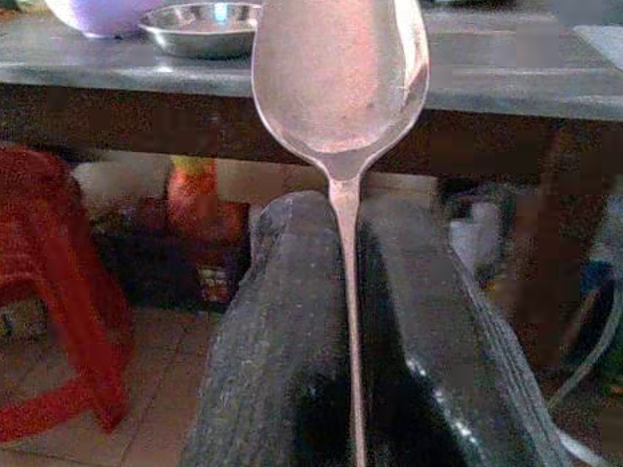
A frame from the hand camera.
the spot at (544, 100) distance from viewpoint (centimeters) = 43.9
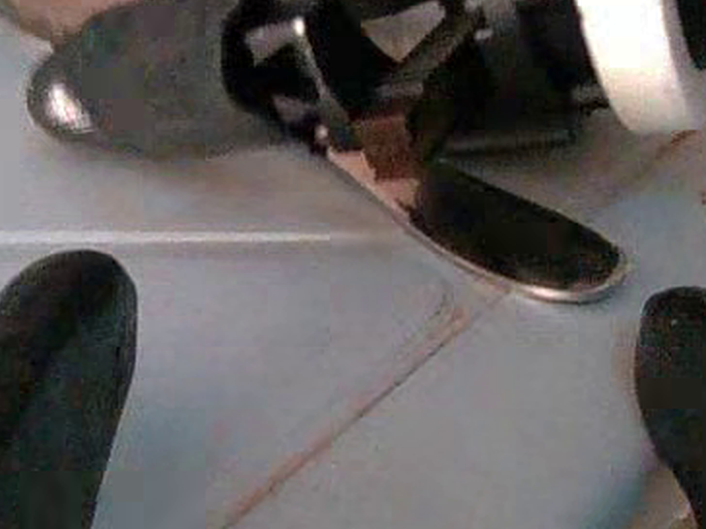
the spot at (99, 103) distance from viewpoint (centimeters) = 14.8
